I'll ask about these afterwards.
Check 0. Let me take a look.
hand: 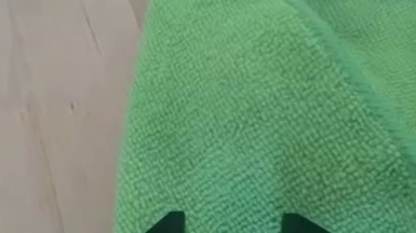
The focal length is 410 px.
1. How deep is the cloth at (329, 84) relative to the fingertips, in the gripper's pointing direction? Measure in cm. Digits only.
2.5
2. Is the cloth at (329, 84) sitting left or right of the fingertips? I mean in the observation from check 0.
right
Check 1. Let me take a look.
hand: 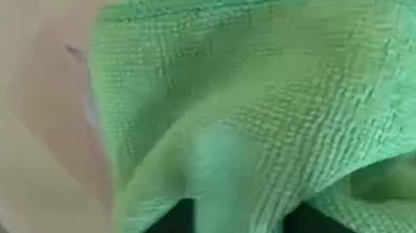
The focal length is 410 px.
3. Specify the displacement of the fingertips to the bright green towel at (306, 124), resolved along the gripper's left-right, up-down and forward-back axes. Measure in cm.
right by 1.3, up by 3.0, back by 0.3
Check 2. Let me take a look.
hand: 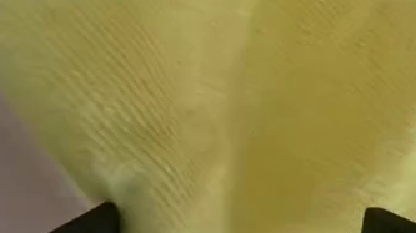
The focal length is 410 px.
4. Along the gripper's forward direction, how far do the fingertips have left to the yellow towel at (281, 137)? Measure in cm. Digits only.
4.0
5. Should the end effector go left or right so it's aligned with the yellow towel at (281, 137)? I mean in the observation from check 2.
right
